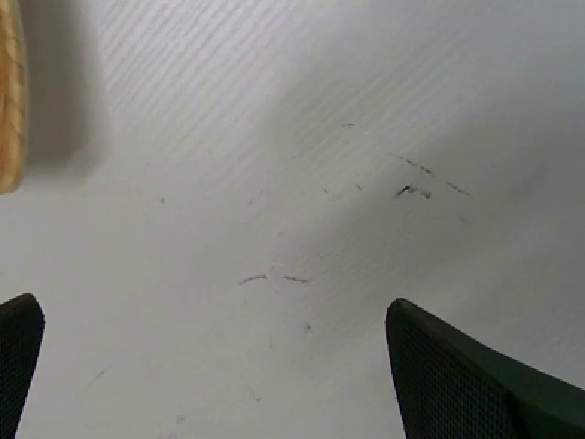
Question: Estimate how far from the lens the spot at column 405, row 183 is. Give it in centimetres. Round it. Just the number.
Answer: 26

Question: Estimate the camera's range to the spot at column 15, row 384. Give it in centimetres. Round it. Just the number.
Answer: 13

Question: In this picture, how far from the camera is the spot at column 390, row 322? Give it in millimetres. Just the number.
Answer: 146

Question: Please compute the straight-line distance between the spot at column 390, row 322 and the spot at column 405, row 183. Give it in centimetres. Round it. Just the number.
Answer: 12

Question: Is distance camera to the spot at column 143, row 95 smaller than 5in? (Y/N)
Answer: N

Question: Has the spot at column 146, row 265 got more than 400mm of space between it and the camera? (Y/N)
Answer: N

